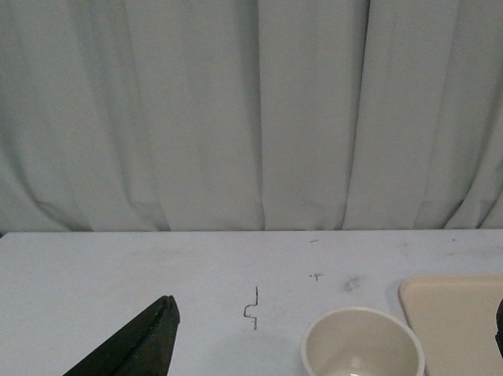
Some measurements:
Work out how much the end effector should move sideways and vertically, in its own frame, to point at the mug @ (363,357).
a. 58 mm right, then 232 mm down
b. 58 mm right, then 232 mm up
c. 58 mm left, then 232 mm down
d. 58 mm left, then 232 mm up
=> a.
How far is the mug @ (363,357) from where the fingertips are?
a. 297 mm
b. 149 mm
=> a.
